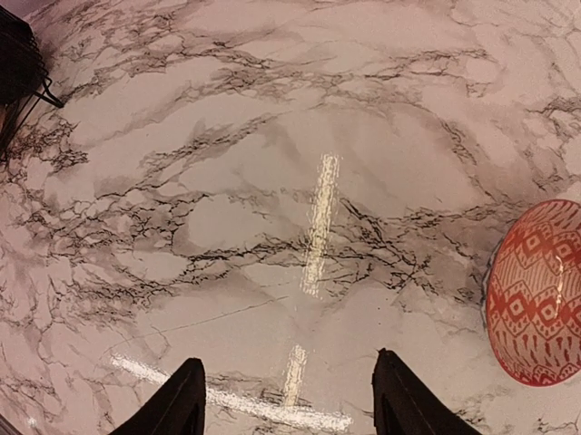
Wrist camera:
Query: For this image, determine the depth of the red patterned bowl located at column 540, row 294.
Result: 10.3 centimeters
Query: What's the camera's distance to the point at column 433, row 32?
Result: 23.1 centimeters
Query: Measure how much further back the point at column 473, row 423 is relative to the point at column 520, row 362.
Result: 5.6 centimeters
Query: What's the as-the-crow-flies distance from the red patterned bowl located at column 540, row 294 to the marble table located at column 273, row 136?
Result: 20.8 centimeters
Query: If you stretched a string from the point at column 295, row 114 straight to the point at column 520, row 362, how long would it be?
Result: 23.1 centimeters
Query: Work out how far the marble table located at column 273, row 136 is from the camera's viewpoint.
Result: 24.2 centimeters
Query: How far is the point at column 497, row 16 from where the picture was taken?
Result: 22.1 centimeters
